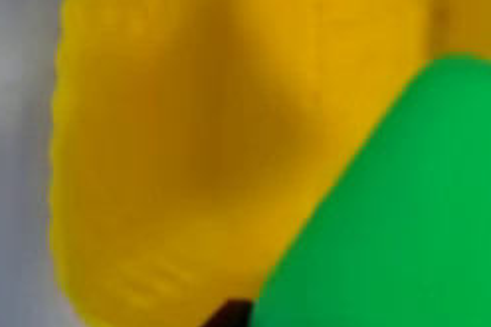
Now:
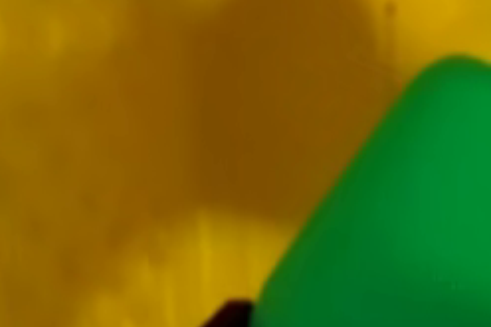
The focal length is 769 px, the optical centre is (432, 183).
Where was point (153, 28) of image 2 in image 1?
[178, 1]
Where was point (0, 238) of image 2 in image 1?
[89, 72]
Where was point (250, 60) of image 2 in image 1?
[233, 32]
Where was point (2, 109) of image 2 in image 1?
[101, 6]
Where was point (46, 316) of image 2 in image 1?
[101, 131]
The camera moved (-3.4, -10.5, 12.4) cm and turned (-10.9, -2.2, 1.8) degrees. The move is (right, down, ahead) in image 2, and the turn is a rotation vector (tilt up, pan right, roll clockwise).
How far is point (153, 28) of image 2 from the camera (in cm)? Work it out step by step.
Match in image 1: (178, 1)
Lens distortion: too large to triangulate
Depth ≈ 20.7 cm
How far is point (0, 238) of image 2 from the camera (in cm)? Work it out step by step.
Match in image 1: (89, 72)
Lens distortion: too large to triangulate
Depth ≈ 14.8 cm
